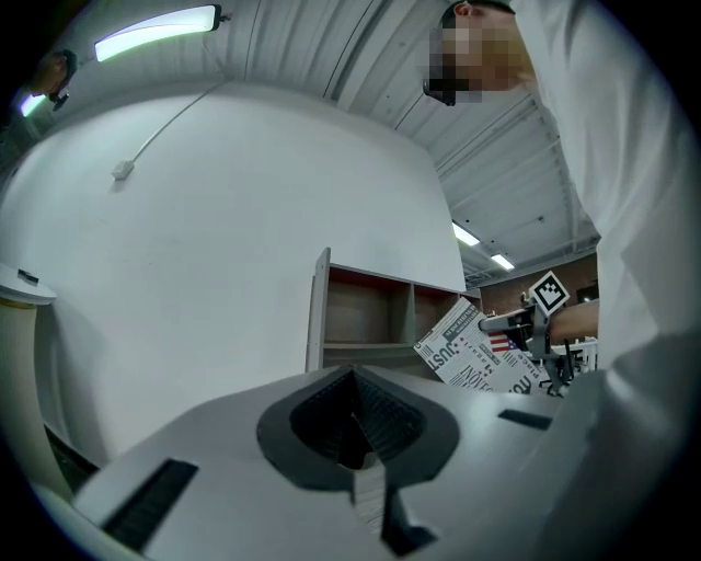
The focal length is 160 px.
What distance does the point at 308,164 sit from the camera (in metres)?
0.720

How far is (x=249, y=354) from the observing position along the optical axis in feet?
1.412

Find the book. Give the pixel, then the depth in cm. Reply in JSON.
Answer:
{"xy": [472, 351], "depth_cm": 30.0}

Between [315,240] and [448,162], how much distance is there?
209.9 cm

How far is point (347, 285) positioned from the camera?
2.006 feet

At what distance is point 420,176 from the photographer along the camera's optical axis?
3.819 feet

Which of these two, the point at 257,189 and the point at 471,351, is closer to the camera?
the point at 471,351

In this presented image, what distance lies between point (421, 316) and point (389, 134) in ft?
5.353

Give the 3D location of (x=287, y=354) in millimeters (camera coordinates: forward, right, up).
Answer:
(474, -196, -231)

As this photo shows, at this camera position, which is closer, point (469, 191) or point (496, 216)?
point (469, 191)

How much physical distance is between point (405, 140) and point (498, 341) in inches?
75.04

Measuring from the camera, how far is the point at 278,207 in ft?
1.959

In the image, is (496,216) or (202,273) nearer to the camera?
(202,273)

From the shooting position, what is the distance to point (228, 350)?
0.408 metres

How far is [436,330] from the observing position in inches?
14.12

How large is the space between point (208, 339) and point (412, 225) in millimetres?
1067

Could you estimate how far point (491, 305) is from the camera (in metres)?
3.865

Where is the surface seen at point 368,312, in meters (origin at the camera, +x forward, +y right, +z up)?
(0.618, 0.070, -0.121)
